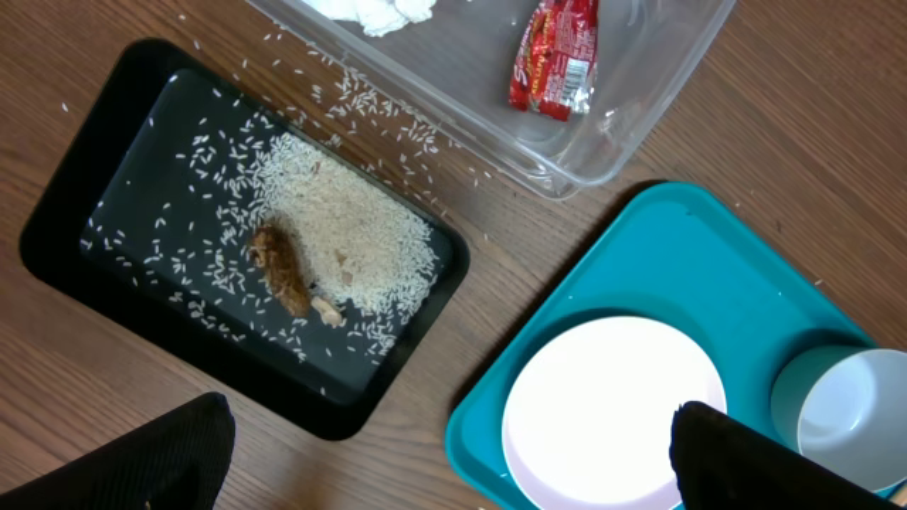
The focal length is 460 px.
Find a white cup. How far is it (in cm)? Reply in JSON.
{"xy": [839, 391], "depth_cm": 39.6}
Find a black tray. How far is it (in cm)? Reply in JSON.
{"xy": [121, 174], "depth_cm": 33.9}
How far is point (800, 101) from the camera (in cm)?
36.5
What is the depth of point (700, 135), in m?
0.365
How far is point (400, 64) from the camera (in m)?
0.342
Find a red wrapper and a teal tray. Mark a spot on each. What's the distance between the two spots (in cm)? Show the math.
Red wrapper: pixel (556, 57), depth: about 32.1 cm
Teal tray: pixel (678, 268), depth: about 37.8 cm
Offset across the image: about 18.7 cm
Depth offset = 37.8 - 32.1 = 5.7 cm
Straight-line distance = sqrt(offset across the image^2 + depth offset^2) = sqrt(18.7^2 + 5.7^2) = 19.5 cm
